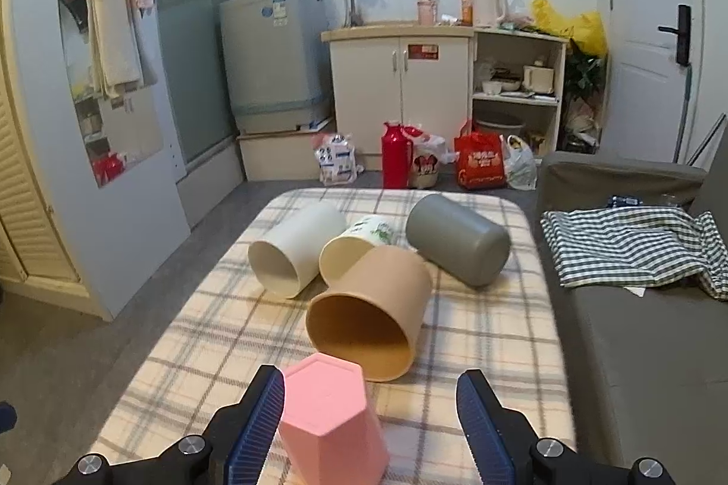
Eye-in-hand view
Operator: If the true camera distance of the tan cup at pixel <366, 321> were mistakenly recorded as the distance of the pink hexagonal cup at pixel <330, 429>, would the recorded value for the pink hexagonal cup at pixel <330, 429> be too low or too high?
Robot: too high
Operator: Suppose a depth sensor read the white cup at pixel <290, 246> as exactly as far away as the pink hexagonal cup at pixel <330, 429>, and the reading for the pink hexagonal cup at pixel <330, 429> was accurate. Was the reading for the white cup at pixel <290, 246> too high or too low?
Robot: too low
